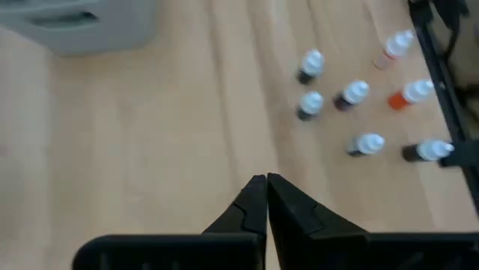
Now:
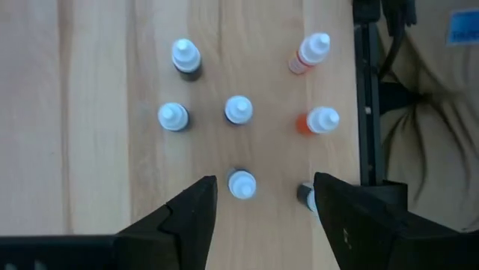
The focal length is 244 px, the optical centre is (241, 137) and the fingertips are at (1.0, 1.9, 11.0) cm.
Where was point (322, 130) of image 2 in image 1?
[418, 97]
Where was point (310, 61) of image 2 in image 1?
[395, 54]
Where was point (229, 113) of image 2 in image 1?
[351, 95]
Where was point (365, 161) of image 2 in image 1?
[452, 123]
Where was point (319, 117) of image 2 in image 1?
[415, 86]
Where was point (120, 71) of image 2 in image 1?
[257, 84]
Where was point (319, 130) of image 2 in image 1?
[415, 98]
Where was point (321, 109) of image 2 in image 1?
[414, 81]
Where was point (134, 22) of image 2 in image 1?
[261, 53]
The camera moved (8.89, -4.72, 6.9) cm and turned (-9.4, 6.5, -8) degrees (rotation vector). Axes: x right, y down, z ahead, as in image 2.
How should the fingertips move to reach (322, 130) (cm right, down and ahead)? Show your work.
Match in image 1: (418, 97)
Lens distortion: small
Corrected for the turn = (418, 97) rotated by (9.4, -6.5, 8) degrees = (390, 82)
Parallax in x = 390 − 322 = 68 px
Pixels from centre = 390 − 241 = 149 px
Depth = (focal length × move right − pixels from centre × move ahead) / parallax = (244 × 8.89 − 149 × 6.9) / 68 = (2169.16 − 1028.1) / 68 = 1141.06 / 68 = 16.8 cm
Right of the camera = (x − centre x) × depth / focal length = (322 − 241) × 16.8 / 244 = 5.6 cm
Down from the camera = (y − centre y) × depth / focal length = (130 − 137) × 16.8 / 244 = -0.5 cm
Offset = (right, down, depth) − fingertips = (5.6, -0.5, 16.8) − (1.0, 1.9, 11.0) = (4.6, -2.4, 5.8) cm
Is that point where the fingertips would close? no
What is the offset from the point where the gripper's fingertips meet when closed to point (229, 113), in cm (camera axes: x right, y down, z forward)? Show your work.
Match in image 1: (351, 95)
Lens distortion: small
Corrected for the turn = (351, 95) rotated by (9.4, -6.5, 8) degrees = (330, 69)
Parallax in x = 330 − 229 = 101 px
Pixels from centre = 330 − 241 = 89 px
Depth = (focal length × move right − pixels from centre × move ahead) / parallax = (244 × 8.89 − 89 × 6.9) / 101 = (2169.16 − 614.1) / 101 = 1555.06 / 101 = 15.4 cm
Right of the camera = (x − centre x) × depth / focal length = (229 − 241) × 15.4 / 244 = -0.8 cm
Down from the camera = (y − centre y) × depth / focal length = (113 − 137) × 15.4 / 244 = -1.5 cm
Offset = (right, down, depth) − fingertips = (-0.8, -1.5, 15.4) − (1.0, 1.9, 11.0) = (-1.8, -3.4, 4.4) cm
Is that point where the fingertips would close? no
